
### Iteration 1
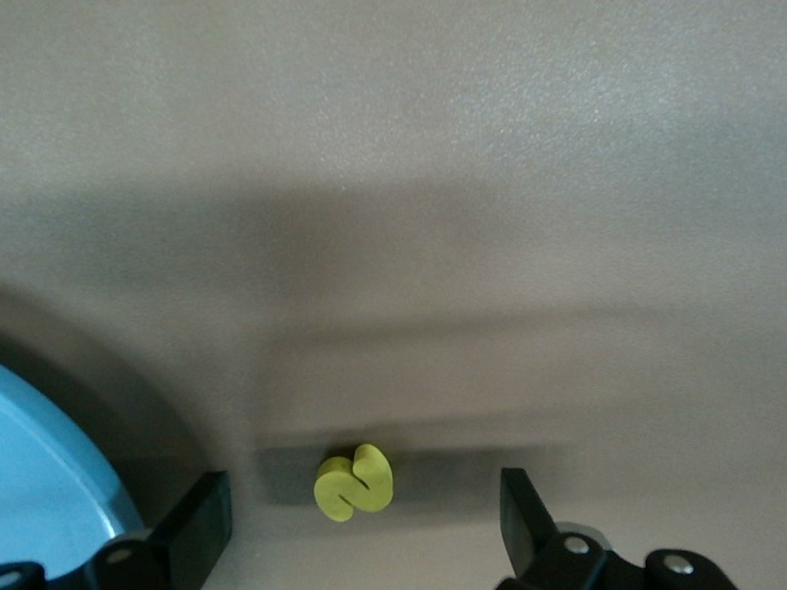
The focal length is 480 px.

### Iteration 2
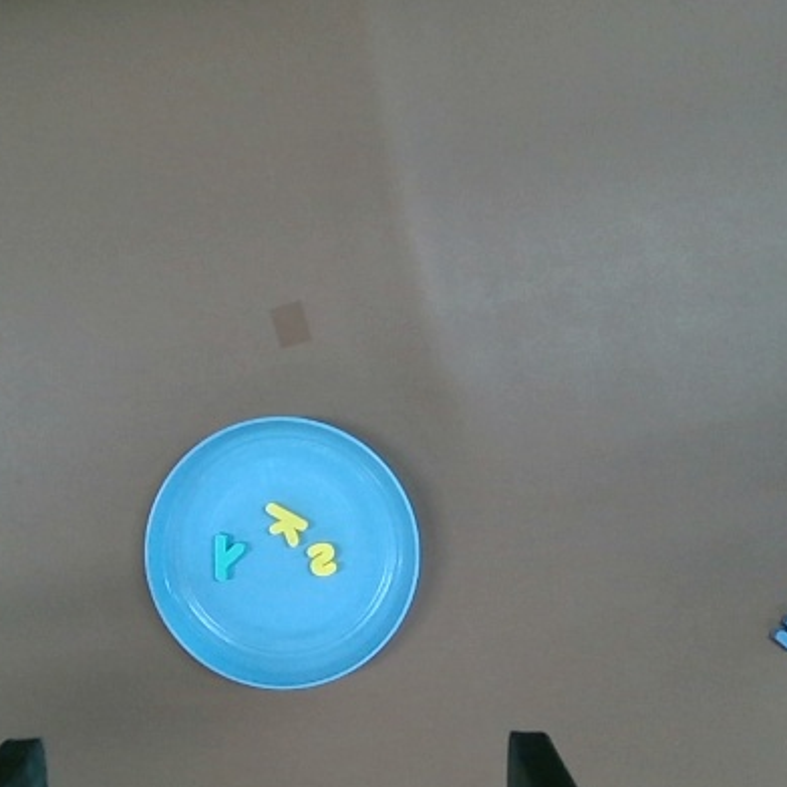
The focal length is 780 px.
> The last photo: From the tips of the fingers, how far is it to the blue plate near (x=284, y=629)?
about 42.3 cm
